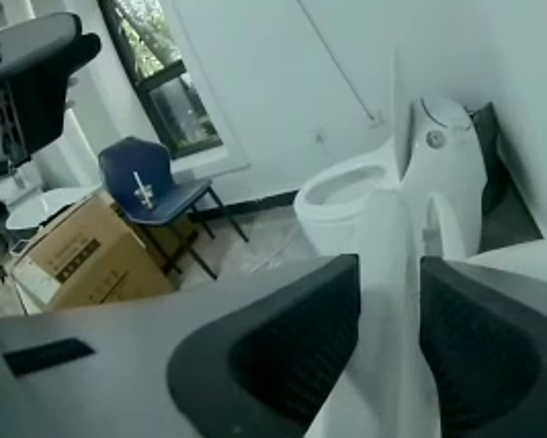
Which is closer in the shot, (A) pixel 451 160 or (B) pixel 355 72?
(A) pixel 451 160

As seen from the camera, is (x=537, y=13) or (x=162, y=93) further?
(x=162, y=93)

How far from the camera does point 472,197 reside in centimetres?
73.4

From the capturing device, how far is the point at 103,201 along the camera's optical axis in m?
1.577

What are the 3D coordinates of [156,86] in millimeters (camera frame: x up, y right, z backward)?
(942, -949, -2317)

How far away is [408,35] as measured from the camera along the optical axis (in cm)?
114.4

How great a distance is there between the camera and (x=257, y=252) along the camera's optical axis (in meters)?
1.805

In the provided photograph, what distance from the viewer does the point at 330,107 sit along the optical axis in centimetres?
155.3

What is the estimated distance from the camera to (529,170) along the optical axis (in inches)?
30.40

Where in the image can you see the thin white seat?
(377,404)

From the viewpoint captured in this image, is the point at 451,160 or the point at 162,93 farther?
the point at 162,93

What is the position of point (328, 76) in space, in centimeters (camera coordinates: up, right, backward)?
(71.0, 25.4, -144.9)

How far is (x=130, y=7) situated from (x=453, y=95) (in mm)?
2335

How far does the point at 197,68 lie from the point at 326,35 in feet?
2.686

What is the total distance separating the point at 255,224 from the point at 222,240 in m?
0.231

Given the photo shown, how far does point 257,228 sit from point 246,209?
25.6cm

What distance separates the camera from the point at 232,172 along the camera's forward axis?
2108 millimetres

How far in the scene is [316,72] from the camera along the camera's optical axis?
4.787 ft
